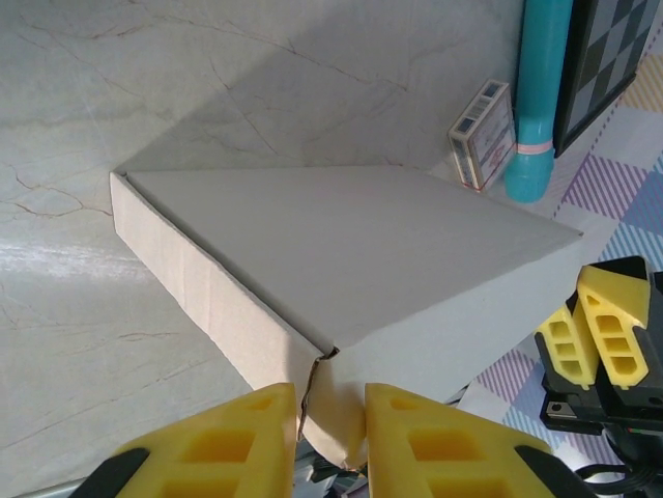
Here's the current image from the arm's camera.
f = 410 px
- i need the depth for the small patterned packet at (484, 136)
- 328 millimetres, roughly.
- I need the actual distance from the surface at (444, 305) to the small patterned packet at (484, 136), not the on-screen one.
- Around 258 millimetres, point to point.
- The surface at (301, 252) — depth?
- 126 millimetres, roughly.
